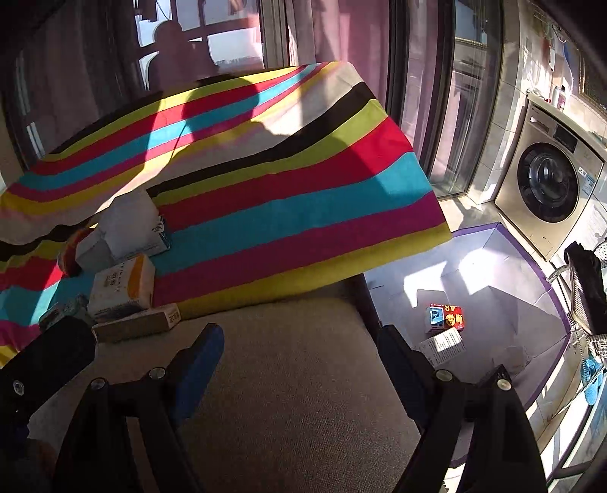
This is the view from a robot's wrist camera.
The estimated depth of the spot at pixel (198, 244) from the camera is 23 cm.
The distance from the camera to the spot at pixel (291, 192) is 28 cm.
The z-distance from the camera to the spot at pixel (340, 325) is 18 cm.
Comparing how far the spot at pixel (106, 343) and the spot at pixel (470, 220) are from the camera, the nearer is the spot at pixel (106, 343).
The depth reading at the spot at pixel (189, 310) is 18 cm.
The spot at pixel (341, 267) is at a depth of 21 cm.
